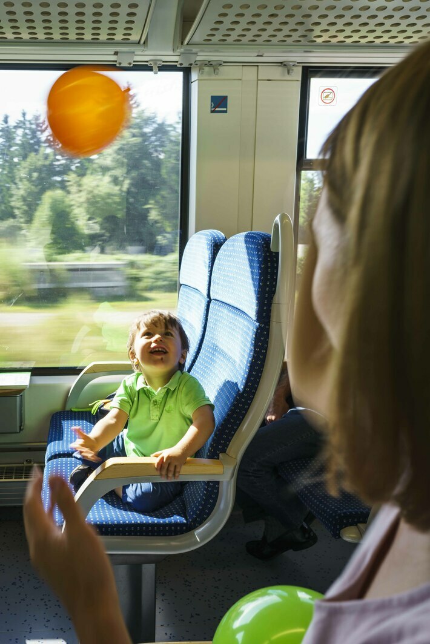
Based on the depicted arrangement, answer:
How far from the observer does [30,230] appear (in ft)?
10.8

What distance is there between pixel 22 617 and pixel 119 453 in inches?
28.9

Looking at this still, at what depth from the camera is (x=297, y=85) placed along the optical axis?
3150 mm

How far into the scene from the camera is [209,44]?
2.79m

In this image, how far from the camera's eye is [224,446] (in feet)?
6.60

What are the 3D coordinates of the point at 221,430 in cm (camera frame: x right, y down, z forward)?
(2, 37, 203)

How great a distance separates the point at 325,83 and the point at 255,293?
1.87 m

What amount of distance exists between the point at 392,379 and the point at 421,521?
0.45 ft

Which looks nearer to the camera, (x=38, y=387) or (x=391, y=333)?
(x=391, y=333)

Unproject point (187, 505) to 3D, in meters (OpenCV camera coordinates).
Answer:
(-0.10, 0.66, 2.12)

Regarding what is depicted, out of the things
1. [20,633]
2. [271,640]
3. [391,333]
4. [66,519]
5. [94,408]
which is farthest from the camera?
[94,408]

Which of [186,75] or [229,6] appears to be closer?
[229,6]

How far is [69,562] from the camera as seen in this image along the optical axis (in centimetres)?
81

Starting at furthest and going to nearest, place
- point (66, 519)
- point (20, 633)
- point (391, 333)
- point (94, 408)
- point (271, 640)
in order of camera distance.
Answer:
point (94, 408), point (20, 633), point (271, 640), point (66, 519), point (391, 333)

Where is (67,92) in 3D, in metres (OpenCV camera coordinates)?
(-0.77, -1.20, 3.10)

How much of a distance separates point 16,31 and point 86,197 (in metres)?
0.92

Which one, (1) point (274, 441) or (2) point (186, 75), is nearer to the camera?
(1) point (274, 441)

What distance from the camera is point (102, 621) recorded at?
2.52 ft

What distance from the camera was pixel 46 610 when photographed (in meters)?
2.37

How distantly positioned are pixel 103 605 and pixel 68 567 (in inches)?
2.8

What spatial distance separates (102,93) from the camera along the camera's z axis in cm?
313

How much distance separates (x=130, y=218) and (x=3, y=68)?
1.03 m

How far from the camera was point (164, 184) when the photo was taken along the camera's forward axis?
11.0 feet
